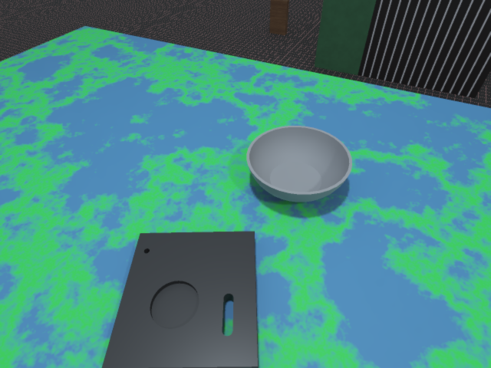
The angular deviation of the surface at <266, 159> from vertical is 42°.
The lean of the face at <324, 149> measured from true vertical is 30°.
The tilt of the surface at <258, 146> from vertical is 19°.
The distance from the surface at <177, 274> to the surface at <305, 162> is 19 cm.
